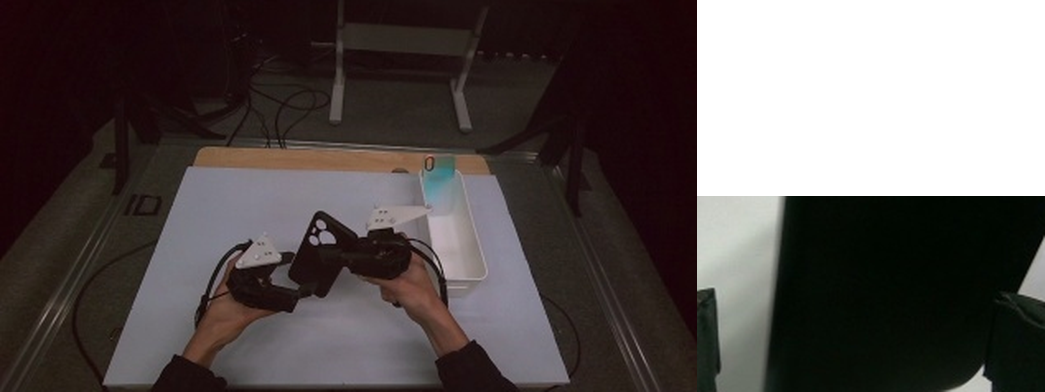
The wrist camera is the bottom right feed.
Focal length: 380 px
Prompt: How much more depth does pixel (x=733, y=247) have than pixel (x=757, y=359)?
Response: 2.0 inches

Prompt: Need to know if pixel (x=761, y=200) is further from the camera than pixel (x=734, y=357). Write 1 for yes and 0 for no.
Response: 1

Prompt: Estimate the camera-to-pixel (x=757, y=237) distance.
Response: 10.7 inches

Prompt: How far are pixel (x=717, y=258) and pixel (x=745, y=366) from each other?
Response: 3.4 inches

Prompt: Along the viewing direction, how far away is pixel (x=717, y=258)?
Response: 9.9 inches

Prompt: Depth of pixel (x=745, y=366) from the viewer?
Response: 8.1 inches

